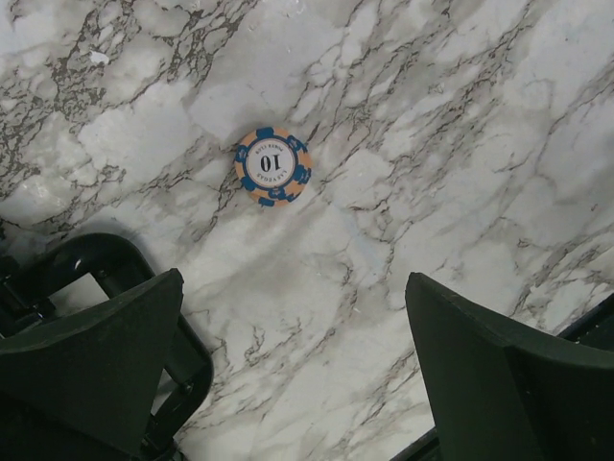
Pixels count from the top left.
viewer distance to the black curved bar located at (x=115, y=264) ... 205 millimeters
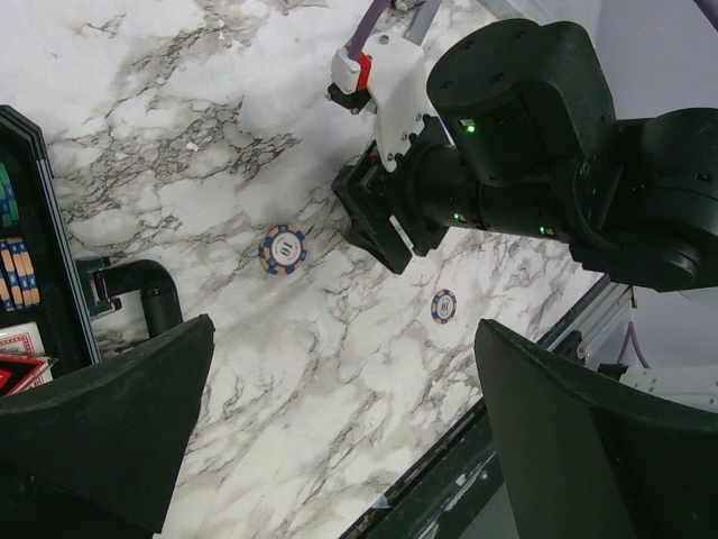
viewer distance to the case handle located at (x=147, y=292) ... 293 millimeters
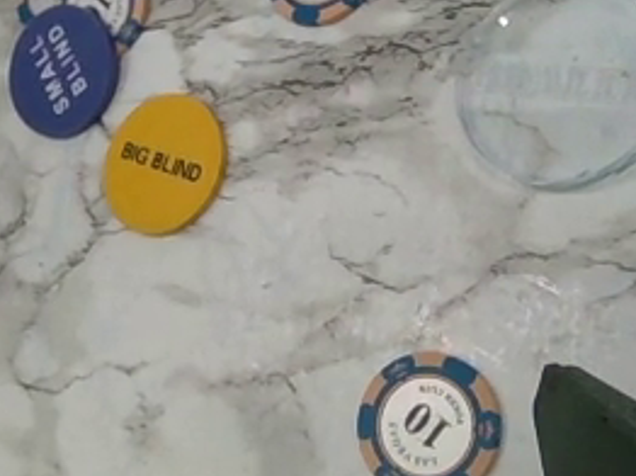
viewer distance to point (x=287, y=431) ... 276 millimeters
